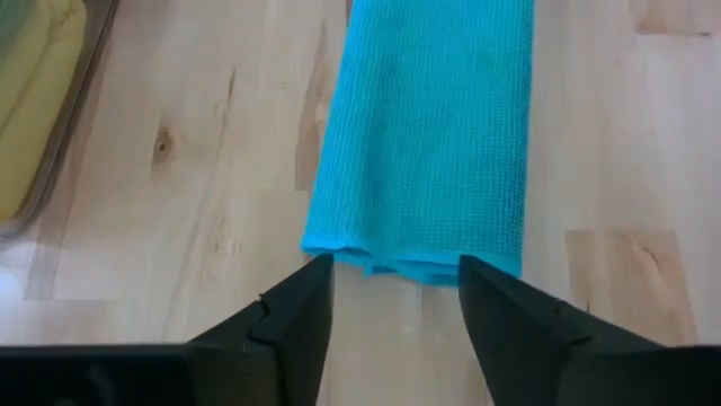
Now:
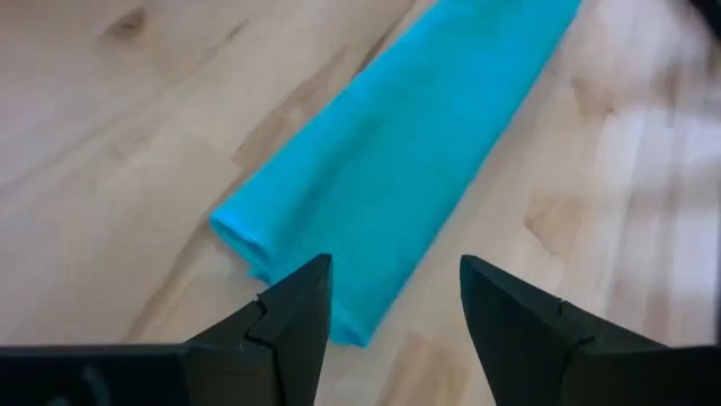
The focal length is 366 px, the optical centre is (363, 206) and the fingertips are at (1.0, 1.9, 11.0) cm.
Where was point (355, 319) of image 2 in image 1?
[491, 256]
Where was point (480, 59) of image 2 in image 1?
out of view
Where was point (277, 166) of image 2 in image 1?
[328, 167]
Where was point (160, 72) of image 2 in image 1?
[202, 162]
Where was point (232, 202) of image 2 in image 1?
[310, 223]
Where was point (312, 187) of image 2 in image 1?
[369, 162]
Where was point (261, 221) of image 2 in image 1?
[340, 225]
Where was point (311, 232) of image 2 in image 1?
[390, 207]
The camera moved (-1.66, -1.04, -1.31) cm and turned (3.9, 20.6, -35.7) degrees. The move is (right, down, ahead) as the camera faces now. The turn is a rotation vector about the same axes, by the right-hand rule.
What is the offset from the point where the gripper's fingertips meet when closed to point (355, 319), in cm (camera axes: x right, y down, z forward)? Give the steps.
In image 1: (491, 256)
Lens distortion: small
Without the rotation = (491, 256) rotated by (-3.9, -20.6, 35.7) degrees = (305, 303)
Disparity in x = 305 - 355 = -50 px
Pixels from centre = 305 - 363 = -58 px
Depth = (focal length * move right - pixels from centre * move ahead) / disparity = (366 * (-1.66) - (-58) * (-1.31)) / (-50) = (-607.56 - 75.98) / (-50) = -683.54 / (-50) = 13.7 cm
Right of the camera = (x - centre x) * depth / focal length = (355 - 363) * 13.7 / 366 = -0.3 cm
Down from the camera = (y - centre y) * depth / focal length = (319 - 206) * 13.7 / 366 = 4.2 cm
Offset = (right, down, depth) - fingertips = (-0.3, 4.2, 13.7) - (1.0, 1.9, 11.0) = (-1.3, 2.3, 2.7) cm
Would the fingertips close on that exact spot? no
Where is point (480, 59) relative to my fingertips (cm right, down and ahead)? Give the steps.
In image 1: out of view, so can't triangulate
Estimated depth ~ 20.9 cm
Right of the camera = (x - centre x) * depth / focal length = (480 - 363) * 20.9 / 366 = 6.7 cm
Down from the camera = (y - centre y) * depth / focal length = (59 - 206) * 20.9 / 366 = -8.4 cm
Offset = (right, down, depth) - fingertips = (6.7, -8.4, 20.9) - (1.0, 1.9, 11.0) = (5.7, -10.3, 9.9) cm
Would the fingertips close on that exact spot? no
